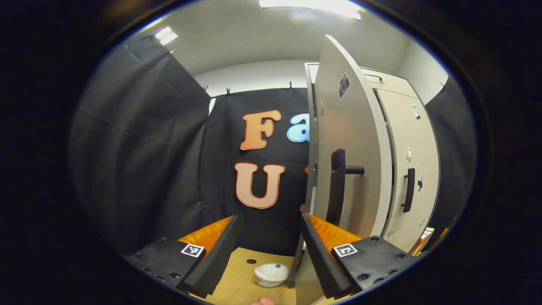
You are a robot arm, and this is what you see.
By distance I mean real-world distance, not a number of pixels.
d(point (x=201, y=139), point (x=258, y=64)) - 2022 millimeters
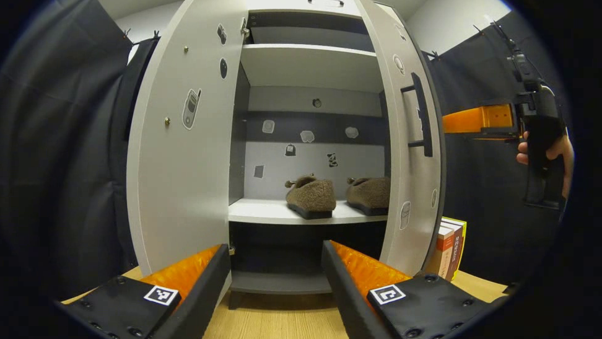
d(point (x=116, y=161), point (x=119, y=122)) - 214 millimeters
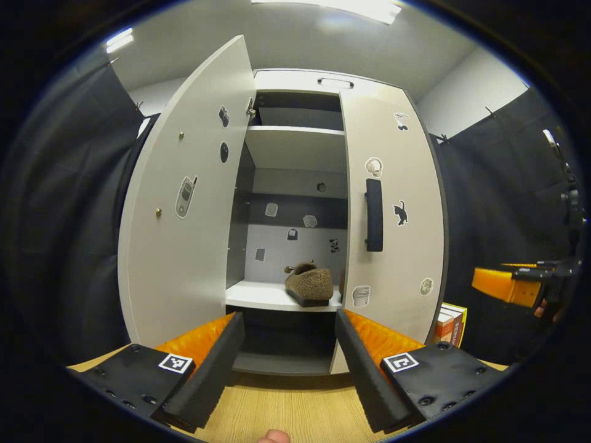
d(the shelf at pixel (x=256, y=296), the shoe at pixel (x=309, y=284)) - 140 millimeters
